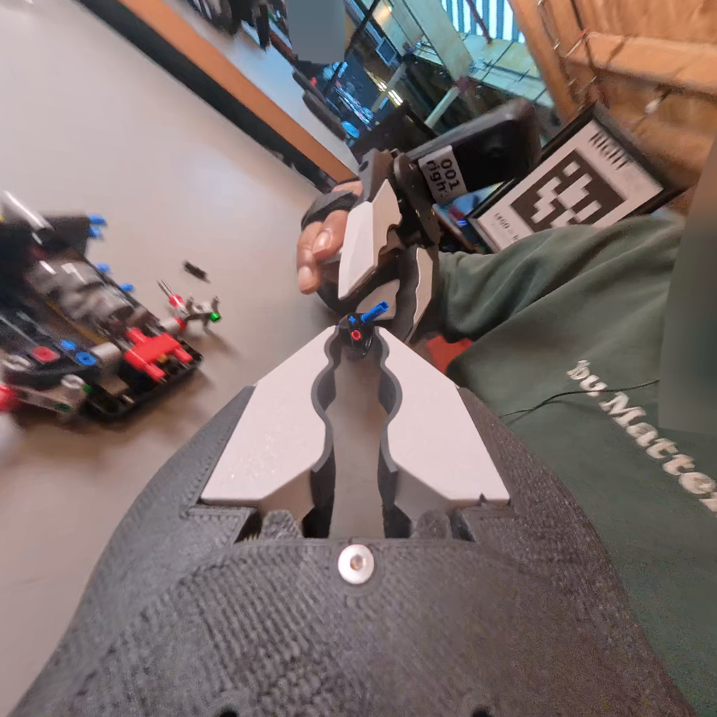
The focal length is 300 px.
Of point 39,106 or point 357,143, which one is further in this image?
point 357,143

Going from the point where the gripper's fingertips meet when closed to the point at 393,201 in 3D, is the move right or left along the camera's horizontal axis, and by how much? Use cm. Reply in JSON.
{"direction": "right", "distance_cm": 2.3}

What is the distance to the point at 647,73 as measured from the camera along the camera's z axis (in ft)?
11.192

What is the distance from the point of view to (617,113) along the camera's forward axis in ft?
14.935

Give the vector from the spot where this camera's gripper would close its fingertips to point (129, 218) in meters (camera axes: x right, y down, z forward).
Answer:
(-0.162, -0.085, 0.060)

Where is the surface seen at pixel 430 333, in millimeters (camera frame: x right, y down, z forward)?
(113, -39, 473)

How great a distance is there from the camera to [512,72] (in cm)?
491.9

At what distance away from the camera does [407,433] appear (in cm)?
7.9

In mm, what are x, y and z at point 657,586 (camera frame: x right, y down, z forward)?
(178, 135, 179)

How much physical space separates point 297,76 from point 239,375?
1.242 meters

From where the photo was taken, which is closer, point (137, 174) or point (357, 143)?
point (137, 174)

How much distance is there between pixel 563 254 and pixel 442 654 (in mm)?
394

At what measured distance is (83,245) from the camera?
146mm

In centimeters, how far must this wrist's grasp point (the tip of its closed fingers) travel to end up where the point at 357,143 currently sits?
130.7

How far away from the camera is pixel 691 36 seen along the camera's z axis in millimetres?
3060

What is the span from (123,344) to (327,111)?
35.79 inches

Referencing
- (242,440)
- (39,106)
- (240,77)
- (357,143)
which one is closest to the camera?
(242,440)

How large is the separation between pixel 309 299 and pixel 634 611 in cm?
33.0

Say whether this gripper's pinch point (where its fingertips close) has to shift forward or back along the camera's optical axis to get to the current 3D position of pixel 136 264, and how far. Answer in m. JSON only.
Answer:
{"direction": "forward", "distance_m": 0.040}

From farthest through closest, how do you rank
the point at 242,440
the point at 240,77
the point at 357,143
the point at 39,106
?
the point at 357,143
the point at 240,77
the point at 39,106
the point at 242,440

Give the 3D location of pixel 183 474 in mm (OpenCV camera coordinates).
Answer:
(-40, 26, 69)

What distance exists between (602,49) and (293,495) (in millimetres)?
6443

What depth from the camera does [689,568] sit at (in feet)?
0.569

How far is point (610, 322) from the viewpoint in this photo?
267mm

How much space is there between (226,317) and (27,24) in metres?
0.343

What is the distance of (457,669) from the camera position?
0.040 meters

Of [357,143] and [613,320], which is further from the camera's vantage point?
[357,143]
